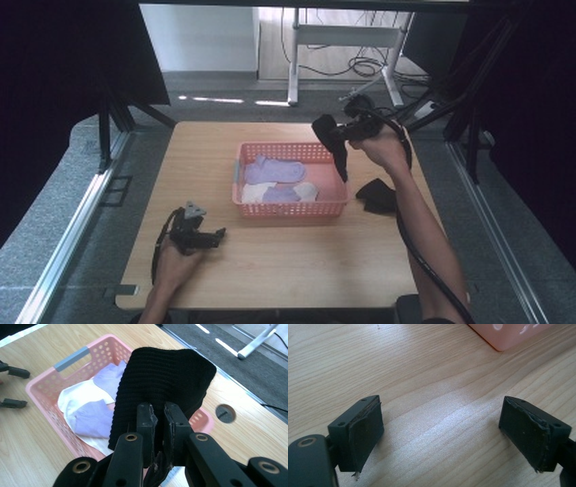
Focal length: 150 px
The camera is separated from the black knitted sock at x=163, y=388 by 110 millimeters.
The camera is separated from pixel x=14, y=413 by 336 millimeters.
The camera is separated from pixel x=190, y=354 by 118 millimeters.
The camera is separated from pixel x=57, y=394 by 331 millimeters.
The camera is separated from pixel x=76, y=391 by 353 millimeters.
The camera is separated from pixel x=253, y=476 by 54 millimeters.
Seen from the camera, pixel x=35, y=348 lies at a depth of 407 millimeters.
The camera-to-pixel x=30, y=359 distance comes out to 393 millimeters.
